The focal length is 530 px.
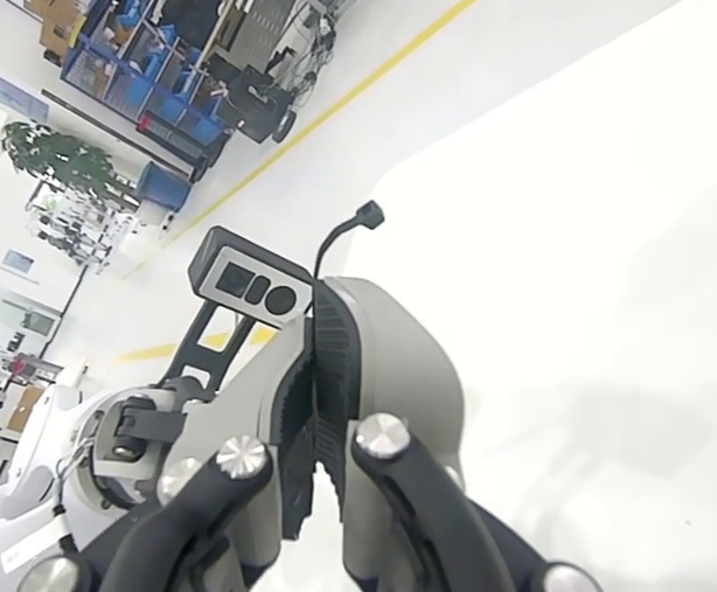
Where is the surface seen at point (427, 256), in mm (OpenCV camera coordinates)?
(65, -37, 519)

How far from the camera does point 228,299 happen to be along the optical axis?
28.4 cm

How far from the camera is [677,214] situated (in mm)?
336

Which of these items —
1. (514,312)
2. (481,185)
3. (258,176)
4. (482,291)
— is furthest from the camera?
(258,176)

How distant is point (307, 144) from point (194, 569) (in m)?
3.24

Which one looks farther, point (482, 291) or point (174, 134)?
point (174, 134)

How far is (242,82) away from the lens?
3.77 metres

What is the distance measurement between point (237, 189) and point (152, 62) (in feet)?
4.99

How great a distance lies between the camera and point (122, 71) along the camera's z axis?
14.366 ft

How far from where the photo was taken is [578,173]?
418 millimetres

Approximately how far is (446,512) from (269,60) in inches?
171.17

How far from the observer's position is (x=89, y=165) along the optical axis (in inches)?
194.98

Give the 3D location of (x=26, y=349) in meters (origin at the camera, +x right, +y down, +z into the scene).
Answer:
(-3.801, 0.620, 5.551)

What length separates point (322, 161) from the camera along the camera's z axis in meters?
2.81

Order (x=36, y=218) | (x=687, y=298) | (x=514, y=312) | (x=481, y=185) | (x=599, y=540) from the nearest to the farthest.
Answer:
1. (x=599, y=540)
2. (x=687, y=298)
3. (x=514, y=312)
4. (x=481, y=185)
5. (x=36, y=218)

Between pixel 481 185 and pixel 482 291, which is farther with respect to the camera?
pixel 481 185

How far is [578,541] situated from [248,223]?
10.693 ft

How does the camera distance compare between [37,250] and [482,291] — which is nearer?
[482,291]

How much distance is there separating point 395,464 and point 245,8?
446.8cm

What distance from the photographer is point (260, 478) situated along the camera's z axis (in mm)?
81

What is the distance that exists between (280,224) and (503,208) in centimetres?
249.3

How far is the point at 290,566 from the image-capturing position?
0.45 meters

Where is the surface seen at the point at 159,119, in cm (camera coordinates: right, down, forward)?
(-185.4, -161.8, 467.7)
